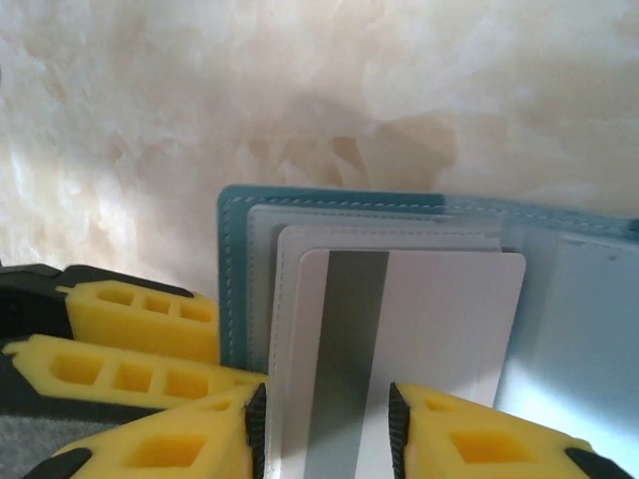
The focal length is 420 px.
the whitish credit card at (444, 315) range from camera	9.7 centimetres
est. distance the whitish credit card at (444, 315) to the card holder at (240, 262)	5.1 centimetres
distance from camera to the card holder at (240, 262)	10.7 centimetres
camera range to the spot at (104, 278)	13.1 centimetres
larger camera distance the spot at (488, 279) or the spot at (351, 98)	The spot at (351, 98)
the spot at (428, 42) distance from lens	11.0 centimetres
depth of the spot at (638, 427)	9.2 centimetres
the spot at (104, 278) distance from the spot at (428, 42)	11.6 centimetres
